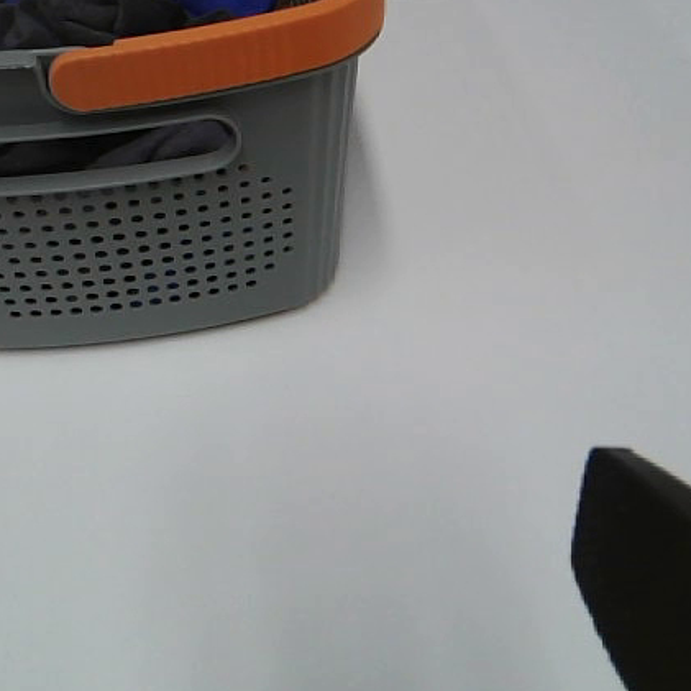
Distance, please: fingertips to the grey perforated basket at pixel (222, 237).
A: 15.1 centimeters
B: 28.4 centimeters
B: 28.4 centimeters
